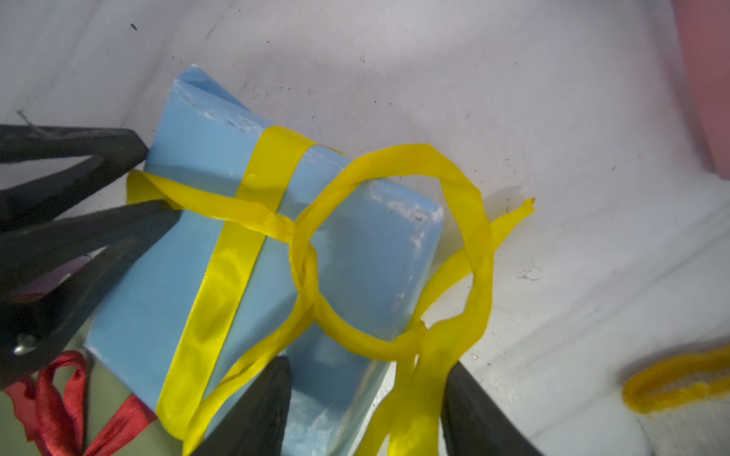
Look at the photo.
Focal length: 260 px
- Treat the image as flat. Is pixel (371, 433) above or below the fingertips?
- Below.
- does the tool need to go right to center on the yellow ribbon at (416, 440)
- Yes.
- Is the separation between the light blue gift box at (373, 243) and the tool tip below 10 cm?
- Yes.
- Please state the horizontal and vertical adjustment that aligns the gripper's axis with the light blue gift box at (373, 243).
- 0.4 cm to the right, 4.2 cm up.
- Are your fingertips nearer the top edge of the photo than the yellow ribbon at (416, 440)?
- Yes.
